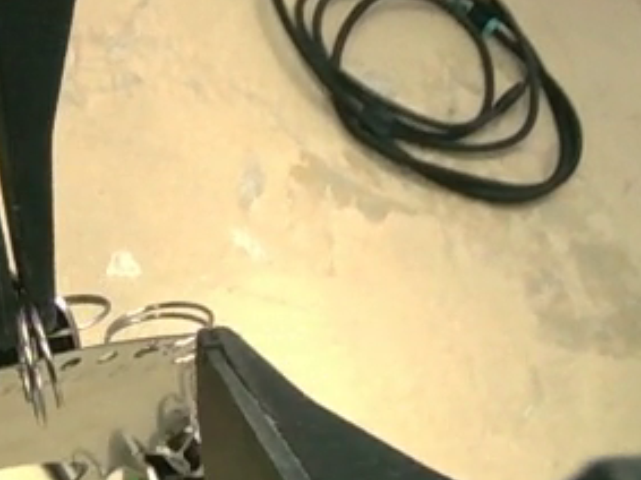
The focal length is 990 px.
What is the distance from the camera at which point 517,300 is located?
0.573 m

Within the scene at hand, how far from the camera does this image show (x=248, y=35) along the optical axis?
0.606 m

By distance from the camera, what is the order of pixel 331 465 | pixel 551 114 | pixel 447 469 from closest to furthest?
pixel 331 465 < pixel 447 469 < pixel 551 114

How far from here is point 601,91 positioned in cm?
70.9

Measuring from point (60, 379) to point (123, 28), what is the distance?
1.415 feet

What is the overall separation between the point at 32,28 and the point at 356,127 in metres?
0.462

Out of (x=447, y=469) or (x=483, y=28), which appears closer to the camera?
(x=447, y=469)

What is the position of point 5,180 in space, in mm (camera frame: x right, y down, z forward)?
(-50, -9, 150)

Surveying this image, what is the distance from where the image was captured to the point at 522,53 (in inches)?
26.90

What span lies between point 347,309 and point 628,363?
0.161 meters

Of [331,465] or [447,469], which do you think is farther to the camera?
[447,469]

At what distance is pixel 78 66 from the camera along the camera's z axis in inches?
21.19

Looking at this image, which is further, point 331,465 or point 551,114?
point 551,114

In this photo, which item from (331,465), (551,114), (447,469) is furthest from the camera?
(551,114)

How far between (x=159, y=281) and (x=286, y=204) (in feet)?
0.305

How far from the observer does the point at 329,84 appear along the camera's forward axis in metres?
0.594

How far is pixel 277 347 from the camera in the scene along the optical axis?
0.493 meters

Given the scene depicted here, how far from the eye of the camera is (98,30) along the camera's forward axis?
55.9 cm

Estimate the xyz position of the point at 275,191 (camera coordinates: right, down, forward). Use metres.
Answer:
(-0.026, -0.027, 0.546)

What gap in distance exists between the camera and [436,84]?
646mm

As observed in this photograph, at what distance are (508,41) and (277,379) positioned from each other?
0.602 meters

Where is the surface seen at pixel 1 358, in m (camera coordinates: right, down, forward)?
(-0.054, 0.020, 0.162)

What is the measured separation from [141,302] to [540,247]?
0.806 feet
